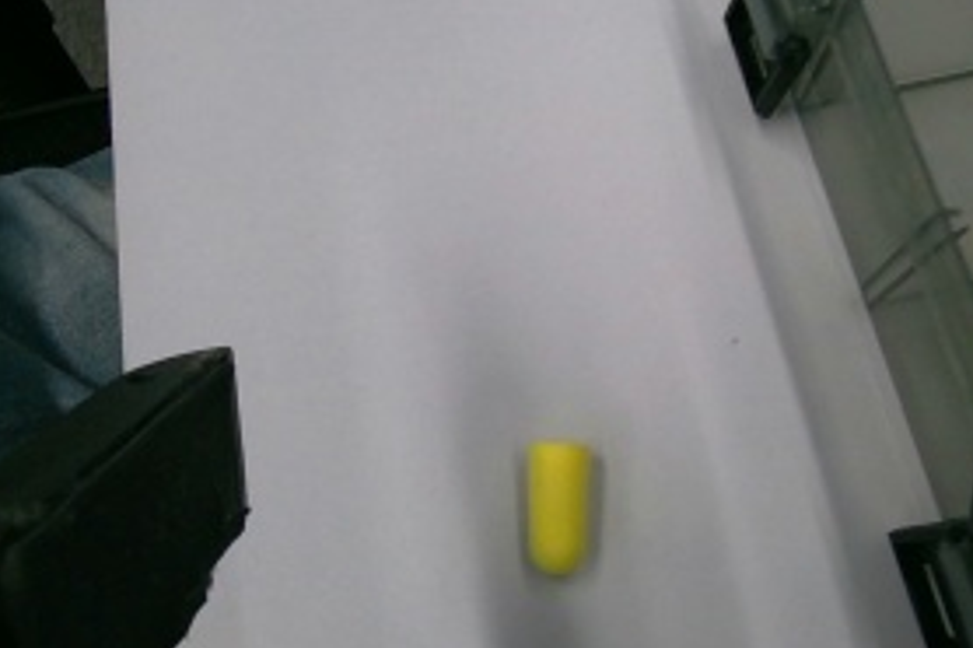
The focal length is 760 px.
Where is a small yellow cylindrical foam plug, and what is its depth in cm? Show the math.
Position in the image: (561, 464)
Endpoints: (558, 443), (558, 576)
Size in the image = 576 - 443 = 133 px
Physical size ≈ 2.5 cm
Distance from the camera = focal length * physical size / size in the image = 760 * 2.5 / 133 = 14.3 cm
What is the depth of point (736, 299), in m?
0.164
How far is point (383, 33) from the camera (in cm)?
19.0
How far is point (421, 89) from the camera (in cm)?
18.4
